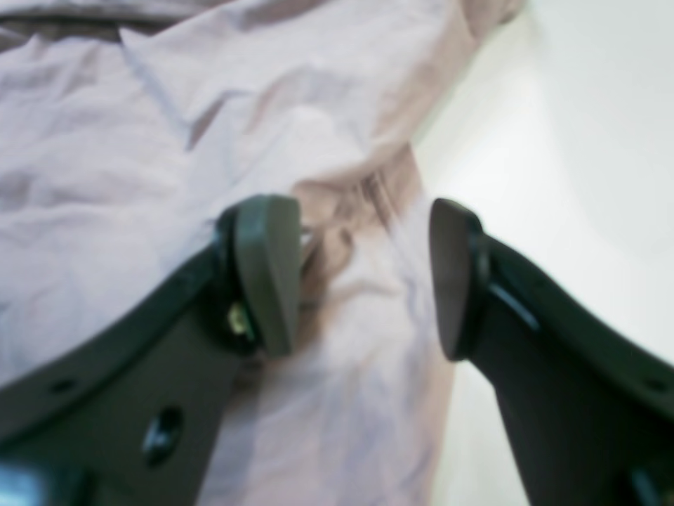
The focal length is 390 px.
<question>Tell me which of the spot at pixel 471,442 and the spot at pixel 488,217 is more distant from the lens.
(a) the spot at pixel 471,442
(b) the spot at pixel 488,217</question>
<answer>b</answer>
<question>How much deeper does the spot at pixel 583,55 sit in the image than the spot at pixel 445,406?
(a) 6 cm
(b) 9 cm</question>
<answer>a</answer>
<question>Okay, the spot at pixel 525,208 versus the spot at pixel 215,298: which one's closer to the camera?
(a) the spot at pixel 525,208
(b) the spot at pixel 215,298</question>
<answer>b</answer>
